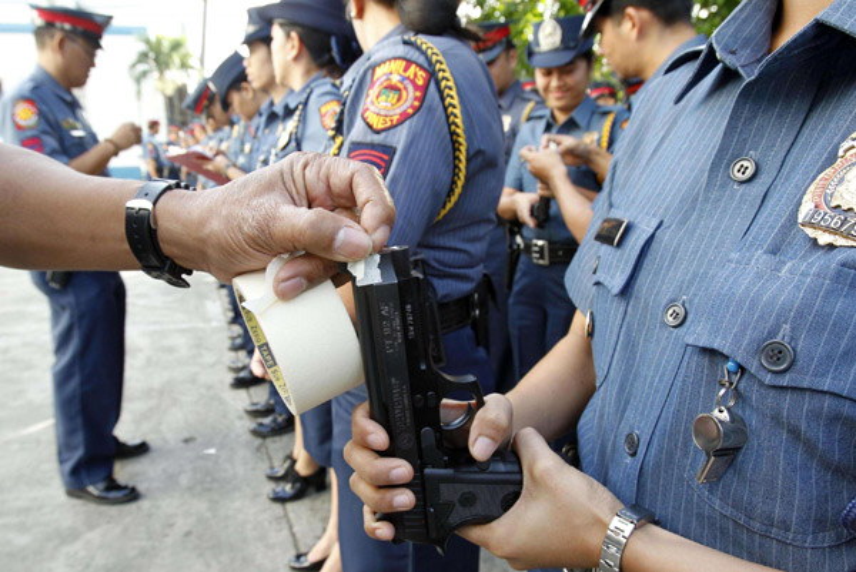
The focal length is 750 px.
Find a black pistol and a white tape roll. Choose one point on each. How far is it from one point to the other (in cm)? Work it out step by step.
Black pistol: pixel (418, 407), depth: about 50.4 cm
White tape roll: pixel (301, 338), depth: about 47.1 cm
Difference across the image: about 8.8 cm
Depth difference = 50.4 - 47.1 = 3.3 cm
Straight-line distance = sqrt(difference across the image^2 + depth difference^2) = sqrt(8.8^2 + 3.3^2) = 9.4 cm
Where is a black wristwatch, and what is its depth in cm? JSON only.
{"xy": [149, 234], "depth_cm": 54.7}
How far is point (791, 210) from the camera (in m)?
0.43
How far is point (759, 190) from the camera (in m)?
0.45
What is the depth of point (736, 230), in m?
0.45
